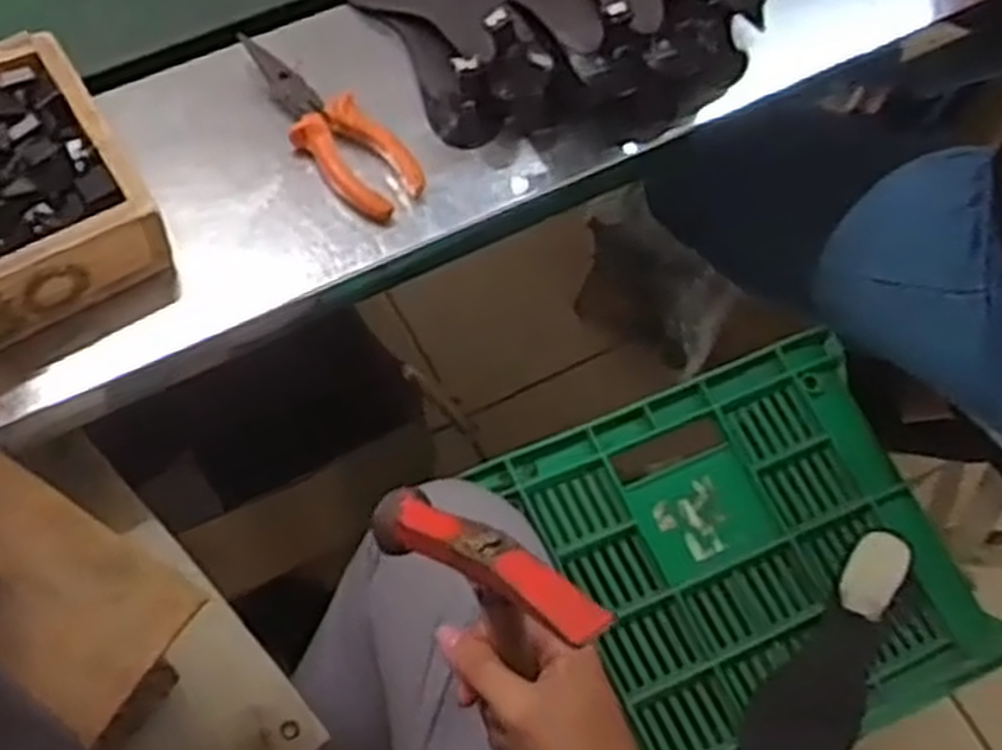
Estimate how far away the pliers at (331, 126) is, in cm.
65.5
